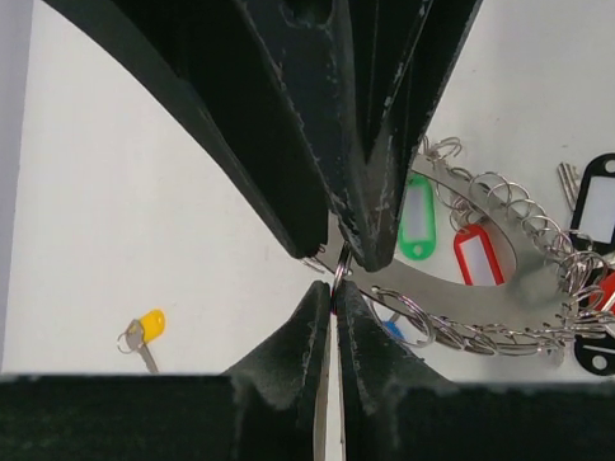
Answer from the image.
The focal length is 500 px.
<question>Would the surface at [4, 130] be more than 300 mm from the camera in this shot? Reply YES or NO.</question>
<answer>YES</answer>
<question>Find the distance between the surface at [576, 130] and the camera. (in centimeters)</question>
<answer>About 23.2 cm from the camera.</answer>
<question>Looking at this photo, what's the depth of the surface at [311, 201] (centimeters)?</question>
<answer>Looks like 13.8 cm.</answer>
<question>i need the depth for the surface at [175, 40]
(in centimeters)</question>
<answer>Approximately 9.4 cm.</answer>
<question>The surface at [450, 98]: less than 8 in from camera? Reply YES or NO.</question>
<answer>NO</answer>
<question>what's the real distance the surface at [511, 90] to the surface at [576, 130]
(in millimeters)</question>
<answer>That's roughly 40 mm.</answer>
